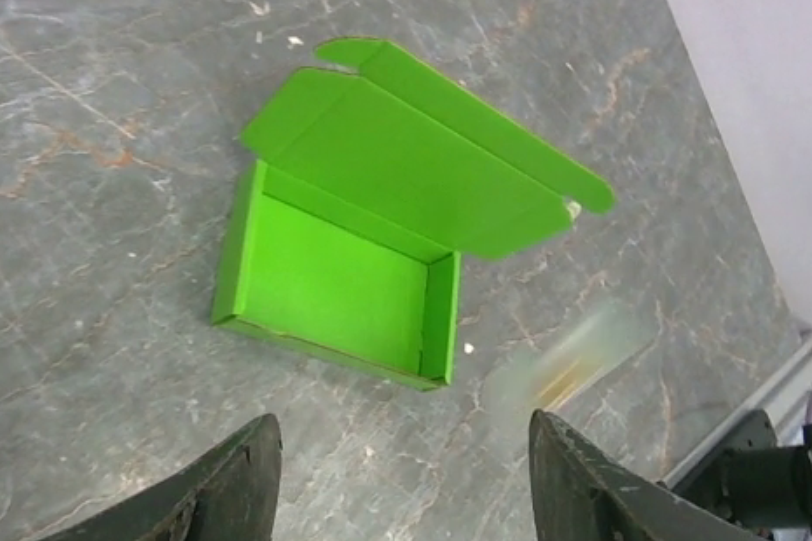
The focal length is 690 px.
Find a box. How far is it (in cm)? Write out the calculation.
Position in the image: (388, 175)
Opposite edges: (307, 352), (474, 96)
Size in the image = √((474 - 307)² + (352 - 96)²) = 306 px
Real size ≈ 13.8 cm
Depth = focal length × real size / size in the image = 690 × 13.8 / 306 = 31.1 cm
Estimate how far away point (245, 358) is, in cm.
32.2
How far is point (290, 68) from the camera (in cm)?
37.9
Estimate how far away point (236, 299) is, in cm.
29.8
